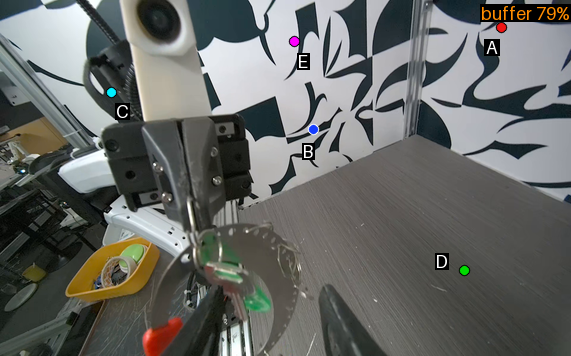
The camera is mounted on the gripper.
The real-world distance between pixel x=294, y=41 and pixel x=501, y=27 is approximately 466 mm.
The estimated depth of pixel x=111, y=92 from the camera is 185 mm.
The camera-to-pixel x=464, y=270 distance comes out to 385 mm.
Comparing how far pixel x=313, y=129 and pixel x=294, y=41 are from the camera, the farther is pixel x=313, y=129.
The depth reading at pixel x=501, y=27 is 449 mm.
